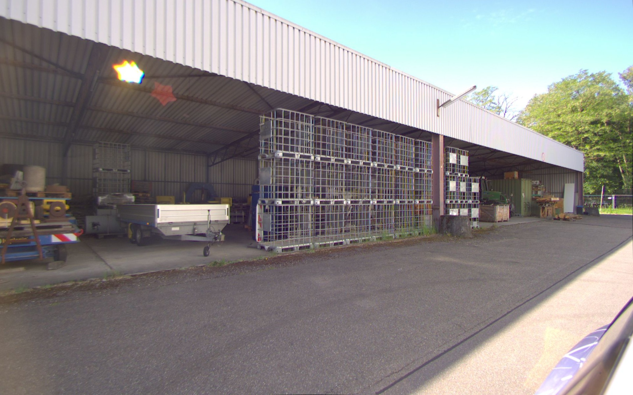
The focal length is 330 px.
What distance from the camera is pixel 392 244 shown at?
9771 mm

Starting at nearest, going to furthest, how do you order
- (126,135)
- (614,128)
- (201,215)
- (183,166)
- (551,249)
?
1. (201,215)
2. (551,249)
3. (126,135)
4. (183,166)
5. (614,128)

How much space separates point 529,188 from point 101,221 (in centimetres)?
2823

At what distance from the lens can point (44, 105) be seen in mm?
12511

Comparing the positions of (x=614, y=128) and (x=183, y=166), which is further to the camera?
(x=614, y=128)

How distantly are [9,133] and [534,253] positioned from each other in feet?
70.4

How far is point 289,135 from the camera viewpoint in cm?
841

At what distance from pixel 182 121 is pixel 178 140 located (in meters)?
3.80

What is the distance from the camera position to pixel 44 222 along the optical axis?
6375 mm

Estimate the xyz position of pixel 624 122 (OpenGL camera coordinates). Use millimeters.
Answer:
(47632, 10454, -49894)

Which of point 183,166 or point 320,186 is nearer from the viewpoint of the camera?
point 320,186

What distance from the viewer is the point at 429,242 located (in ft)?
34.0

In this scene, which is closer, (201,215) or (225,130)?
(201,215)

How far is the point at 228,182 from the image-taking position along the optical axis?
74.2ft

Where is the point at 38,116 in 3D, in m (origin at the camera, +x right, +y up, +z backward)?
(-11.30, 3.09, -13.52)

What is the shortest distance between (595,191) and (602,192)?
270cm

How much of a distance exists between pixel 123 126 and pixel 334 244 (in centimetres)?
1222

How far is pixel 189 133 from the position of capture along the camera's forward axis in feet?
56.4

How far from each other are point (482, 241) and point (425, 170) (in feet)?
10.5

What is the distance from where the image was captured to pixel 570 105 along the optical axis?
3834 cm

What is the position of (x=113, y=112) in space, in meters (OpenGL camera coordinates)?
(-7.98, 3.16, -13.14)

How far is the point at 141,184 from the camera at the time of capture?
1543 centimetres

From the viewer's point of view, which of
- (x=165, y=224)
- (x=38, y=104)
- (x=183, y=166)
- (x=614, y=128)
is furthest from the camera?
(x=614, y=128)
